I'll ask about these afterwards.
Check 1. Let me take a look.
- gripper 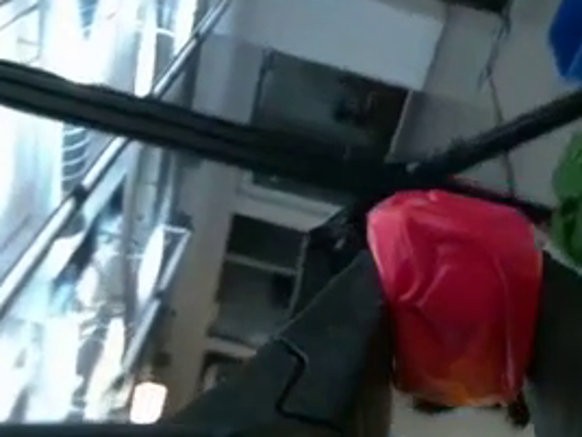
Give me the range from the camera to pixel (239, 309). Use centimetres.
538cm
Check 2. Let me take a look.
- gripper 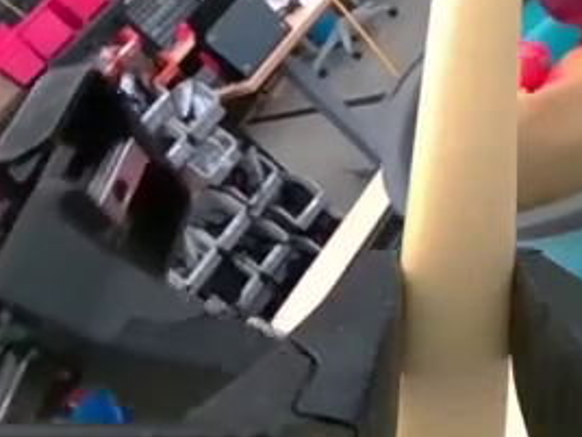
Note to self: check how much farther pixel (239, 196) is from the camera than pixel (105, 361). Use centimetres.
219cm
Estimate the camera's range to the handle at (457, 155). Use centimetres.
9cm
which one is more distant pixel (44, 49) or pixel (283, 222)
Pixel (283, 222)
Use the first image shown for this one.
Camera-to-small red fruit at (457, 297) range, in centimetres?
9cm
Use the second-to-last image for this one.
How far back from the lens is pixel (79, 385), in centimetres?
522cm
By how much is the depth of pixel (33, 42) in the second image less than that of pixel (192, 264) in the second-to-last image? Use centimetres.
329cm
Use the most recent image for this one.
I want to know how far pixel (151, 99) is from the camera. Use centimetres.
220cm
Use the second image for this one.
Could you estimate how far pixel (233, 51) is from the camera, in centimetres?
225cm
